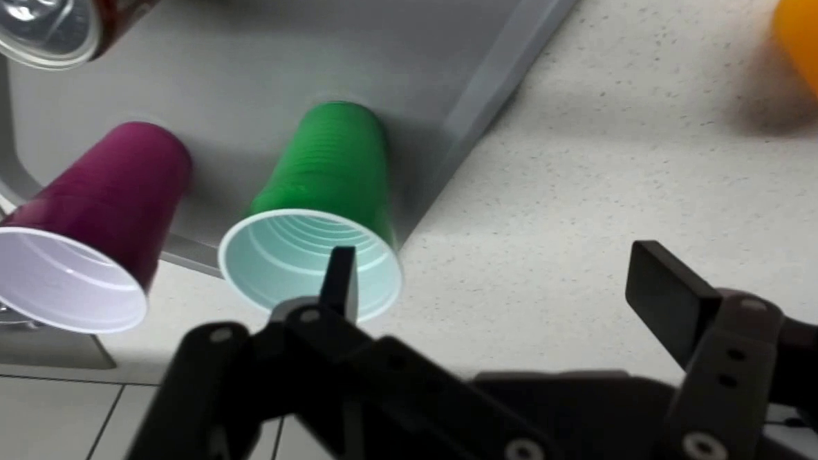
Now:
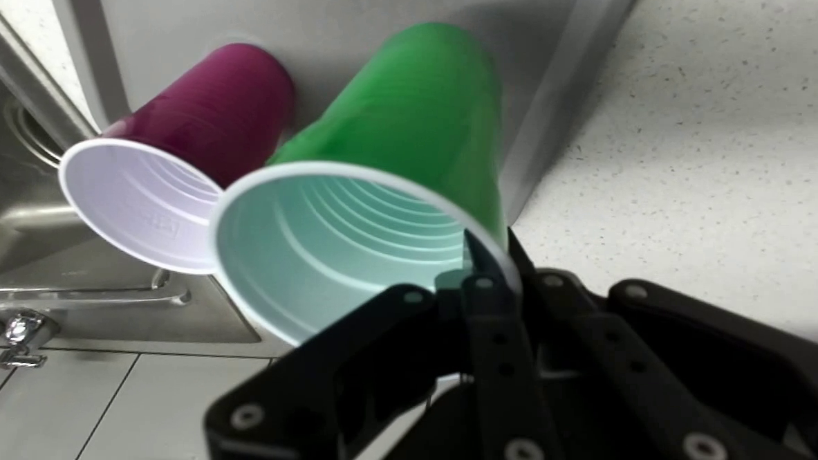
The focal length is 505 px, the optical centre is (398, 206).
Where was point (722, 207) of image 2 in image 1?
[519, 284]
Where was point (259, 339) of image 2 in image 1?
[114, 366]
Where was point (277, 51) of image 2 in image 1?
[176, 132]
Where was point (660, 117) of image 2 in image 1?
[479, 221]
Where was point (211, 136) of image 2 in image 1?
[116, 223]
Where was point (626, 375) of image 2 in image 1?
on the gripper
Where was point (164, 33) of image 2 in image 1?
[65, 100]
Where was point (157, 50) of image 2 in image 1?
[54, 112]
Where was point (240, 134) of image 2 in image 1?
[141, 217]
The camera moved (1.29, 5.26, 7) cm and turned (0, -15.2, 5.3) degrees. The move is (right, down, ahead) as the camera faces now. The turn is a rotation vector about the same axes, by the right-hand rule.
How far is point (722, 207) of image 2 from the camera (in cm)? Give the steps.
Match in image 1: (519, 284)
Lens distortion: small
With the camera's turn undone = (519, 284) rotated by (0, 15.2, -5.3) degrees = (682, 273)
Disparity in y = 273 − 207 = 66 px
Pixels from centre = 273 − 206 = 67 px
Depth = (focal length × move down − pixels from centre × move ahead) / disparity = (505 × 5.26 − 67 × 7) / 66 = (2656.3 − 469) / 66 = 2187.3 / 66 = 33.1 cm
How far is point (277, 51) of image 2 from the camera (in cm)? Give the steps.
Match in image 1: (176, 132)
Lens distortion: small
With the camera's turn undone = (176, 132) rotated by (0, 15.2, -5.3) degrees = (317, 151)
Disparity in y = 151 − 51 = 100 px
Pixels from centre = 151 − 206 = -55 px
Depth = (focal length × move down − pixels from centre × move ahead) / disparity = (505 × 5.26 − (-55) × 7) / 100 = (2656.3 − (-385)) / 100 = 3041.3 / 100 = 30.4 cm
